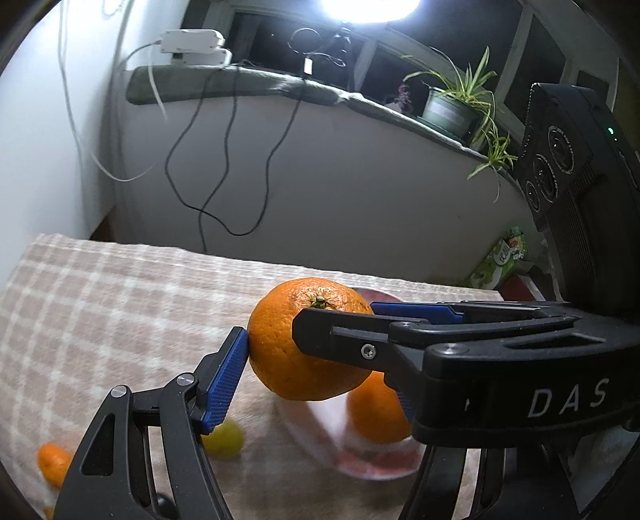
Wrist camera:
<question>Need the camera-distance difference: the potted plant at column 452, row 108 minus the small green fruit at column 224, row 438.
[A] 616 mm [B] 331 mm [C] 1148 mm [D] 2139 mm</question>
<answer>B</answer>
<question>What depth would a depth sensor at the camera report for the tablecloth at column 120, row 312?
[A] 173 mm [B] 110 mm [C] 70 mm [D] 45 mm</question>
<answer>A</answer>
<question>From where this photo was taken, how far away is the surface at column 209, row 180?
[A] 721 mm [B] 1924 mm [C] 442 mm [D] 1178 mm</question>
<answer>C</answer>
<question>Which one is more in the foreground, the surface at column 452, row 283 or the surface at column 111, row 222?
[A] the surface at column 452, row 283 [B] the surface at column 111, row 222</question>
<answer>B</answer>
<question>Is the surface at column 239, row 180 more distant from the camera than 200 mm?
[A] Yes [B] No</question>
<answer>A</answer>
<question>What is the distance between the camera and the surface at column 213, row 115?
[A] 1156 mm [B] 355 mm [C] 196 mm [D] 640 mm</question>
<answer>B</answer>
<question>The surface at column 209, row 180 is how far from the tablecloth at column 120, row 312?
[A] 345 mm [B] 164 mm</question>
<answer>A</answer>
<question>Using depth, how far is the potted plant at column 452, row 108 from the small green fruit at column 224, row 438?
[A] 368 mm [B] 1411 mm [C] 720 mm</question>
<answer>C</answer>
